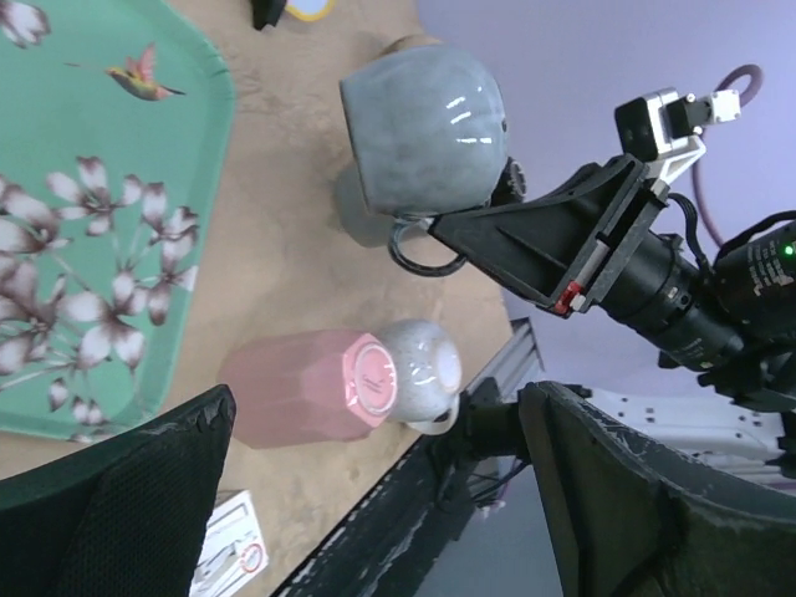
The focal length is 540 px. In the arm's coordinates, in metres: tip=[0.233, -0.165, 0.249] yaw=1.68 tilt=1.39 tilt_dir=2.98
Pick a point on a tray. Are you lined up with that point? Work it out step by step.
Tray: at (55, 137)
Where the gripper would land, going straight down: (11, 456)
Gap right in the image ~ -0.031 m (measured in the arm's xy plane; from this camera angle, the point appears right of the landing spot)
Gap up in the image ~ 0.178 m
Image right, in the arm's axes = (cos(yaw), sin(yaw)) = (cos(1.68), sin(1.68)) = (-0.109, 0.994)
Image up, in the arm's axes = (-sin(yaw), cos(yaw)) = (-0.994, -0.109)
Move = gap right * image right + gap up * image up = -0.031 * (-0.109, 0.994) + 0.178 * (-0.994, -0.109) = (-0.174, -0.050) m
New position = tip + move = (0.233, -0.165) + (-0.174, -0.050) = (0.059, -0.215) m
Distance to move = sqrt((-0.174)**2 + (-0.050)**2) = 0.181 m
Lined up (within 0.02 m)? 0.181 >= 0.02, so no
